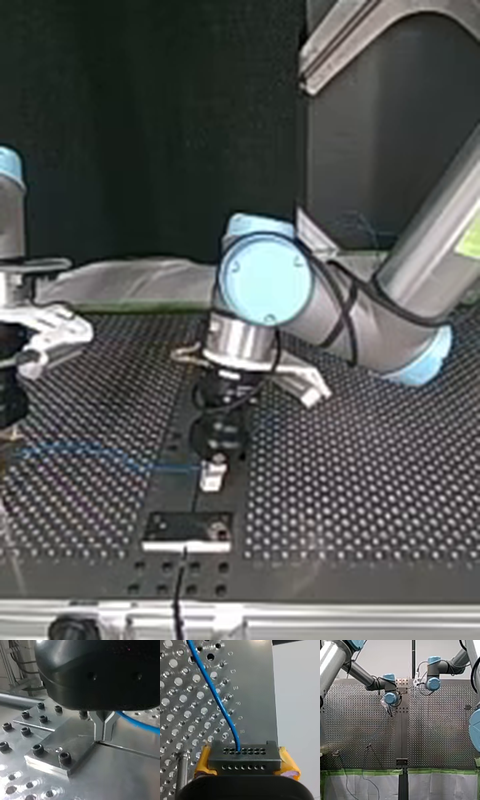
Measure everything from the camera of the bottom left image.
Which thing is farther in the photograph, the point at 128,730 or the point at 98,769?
the point at 128,730

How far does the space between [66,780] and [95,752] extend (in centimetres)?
4.0

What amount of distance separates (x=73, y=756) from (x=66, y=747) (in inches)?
0.59

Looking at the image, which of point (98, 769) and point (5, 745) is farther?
point (5, 745)

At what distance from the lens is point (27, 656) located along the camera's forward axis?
6.660ft

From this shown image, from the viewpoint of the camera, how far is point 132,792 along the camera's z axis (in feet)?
0.46

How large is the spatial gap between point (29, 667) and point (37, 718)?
194.8 cm

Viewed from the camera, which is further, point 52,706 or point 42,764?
point 52,706

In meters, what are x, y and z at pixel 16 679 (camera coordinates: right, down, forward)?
(-0.654, -0.414, 2.134)

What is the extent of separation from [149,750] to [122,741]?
0.089 ft

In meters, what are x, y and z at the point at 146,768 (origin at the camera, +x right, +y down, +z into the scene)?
(0.053, 0.038, 0.158)

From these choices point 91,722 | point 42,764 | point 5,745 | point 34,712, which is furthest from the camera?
point 34,712

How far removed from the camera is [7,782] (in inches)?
6.39

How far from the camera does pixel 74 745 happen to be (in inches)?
7.45

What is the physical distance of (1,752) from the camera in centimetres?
20.0

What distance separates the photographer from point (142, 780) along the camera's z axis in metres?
0.15

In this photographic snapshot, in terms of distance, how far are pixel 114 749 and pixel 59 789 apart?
0.204ft

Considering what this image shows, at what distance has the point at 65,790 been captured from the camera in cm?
14.8

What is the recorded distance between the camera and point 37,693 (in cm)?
220.4

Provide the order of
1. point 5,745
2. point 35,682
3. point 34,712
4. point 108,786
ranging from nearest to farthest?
point 108,786, point 5,745, point 34,712, point 35,682

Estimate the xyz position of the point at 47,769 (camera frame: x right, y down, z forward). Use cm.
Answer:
(-2.8, 4.1, 17.0)

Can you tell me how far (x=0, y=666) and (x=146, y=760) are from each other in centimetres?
257.7

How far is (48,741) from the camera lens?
0.653 ft
